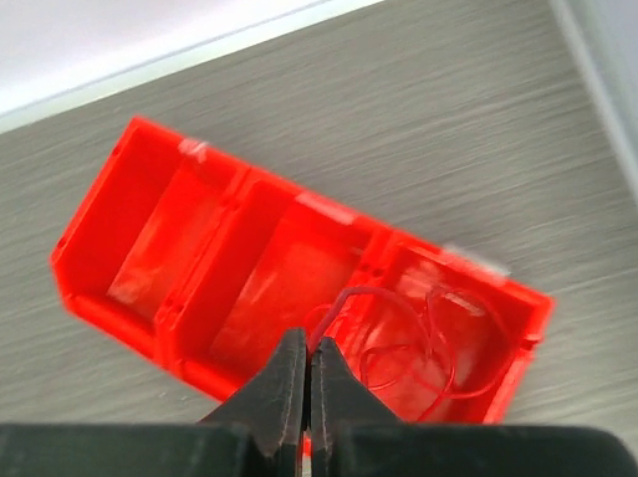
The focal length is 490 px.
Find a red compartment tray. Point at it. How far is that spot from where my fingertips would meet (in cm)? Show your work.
Where the fingertips would meet: pixel (308, 345), depth ≈ 14.9 cm
Red compartment tray: pixel (168, 203), depth ≈ 46.7 cm
Forward = object depth - fingertip depth = 46.7 - 14.9 = 31.8 cm
Right of the fingertips ≈ -14.1 cm
Down from the fingertips ≈ -9.8 cm
Straight-line distance = √(forward² + right² + down²) = √(31.8² + (-14.1)² + (-9.8)²) = 36.1 cm
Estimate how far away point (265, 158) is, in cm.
46.7
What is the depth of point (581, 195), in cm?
40.8
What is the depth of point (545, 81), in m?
0.435
